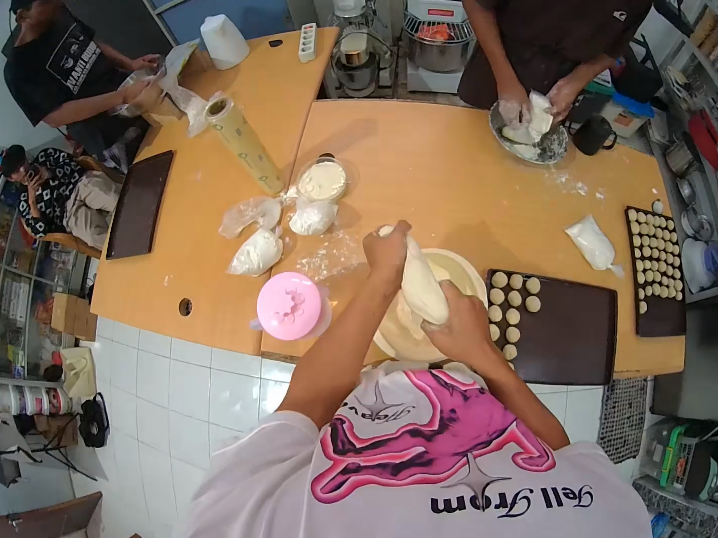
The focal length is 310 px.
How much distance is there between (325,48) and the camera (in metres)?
0.897

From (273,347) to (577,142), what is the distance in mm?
992

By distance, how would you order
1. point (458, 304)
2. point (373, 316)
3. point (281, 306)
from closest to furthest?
point (458, 304) < point (373, 316) < point (281, 306)

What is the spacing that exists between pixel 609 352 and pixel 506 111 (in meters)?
0.640

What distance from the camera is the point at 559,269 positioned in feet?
1.992

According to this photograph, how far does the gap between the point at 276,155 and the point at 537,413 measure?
2.710 ft

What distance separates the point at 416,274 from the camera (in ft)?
1.353

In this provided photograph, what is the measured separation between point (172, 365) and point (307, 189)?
1.349 meters

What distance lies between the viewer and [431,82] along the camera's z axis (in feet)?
4.863

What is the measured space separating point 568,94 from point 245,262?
867mm

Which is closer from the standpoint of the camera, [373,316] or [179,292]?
[373,316]

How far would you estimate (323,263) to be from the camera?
70.1 cm

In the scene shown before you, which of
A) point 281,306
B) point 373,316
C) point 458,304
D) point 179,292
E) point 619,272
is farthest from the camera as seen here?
point 179,292

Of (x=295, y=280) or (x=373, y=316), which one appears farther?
(x=295, y=280)

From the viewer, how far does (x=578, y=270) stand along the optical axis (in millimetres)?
597

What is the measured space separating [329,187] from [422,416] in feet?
1.812

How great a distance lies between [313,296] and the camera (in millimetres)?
531

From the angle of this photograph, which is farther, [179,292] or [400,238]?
[179,292]

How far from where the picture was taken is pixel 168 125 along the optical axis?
93.3 centimetres

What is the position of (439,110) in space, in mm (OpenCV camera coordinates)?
(217, -443, 761)

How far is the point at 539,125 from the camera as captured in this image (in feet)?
2.017

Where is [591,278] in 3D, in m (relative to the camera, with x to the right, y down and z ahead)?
(0.551, 0.018, 0.587)

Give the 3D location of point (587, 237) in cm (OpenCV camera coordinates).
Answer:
(54.9, -8.2, 60.1)
